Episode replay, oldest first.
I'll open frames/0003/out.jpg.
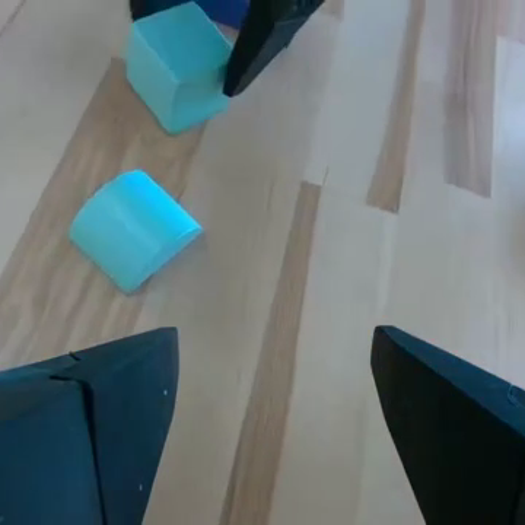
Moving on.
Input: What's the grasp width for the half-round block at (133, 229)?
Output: 1.4 inches
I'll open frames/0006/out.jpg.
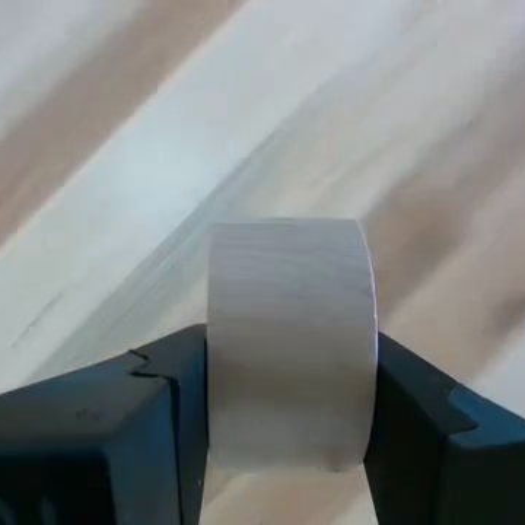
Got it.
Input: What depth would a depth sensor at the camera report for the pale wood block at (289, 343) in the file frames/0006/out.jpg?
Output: 3.3 inches
